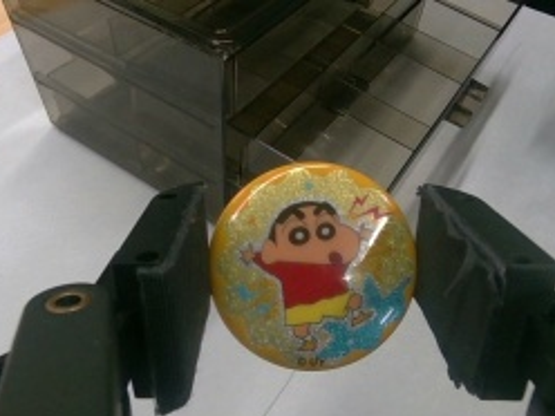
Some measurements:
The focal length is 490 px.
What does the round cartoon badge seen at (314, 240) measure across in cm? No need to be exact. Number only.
4
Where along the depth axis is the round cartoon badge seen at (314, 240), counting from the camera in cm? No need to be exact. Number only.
9
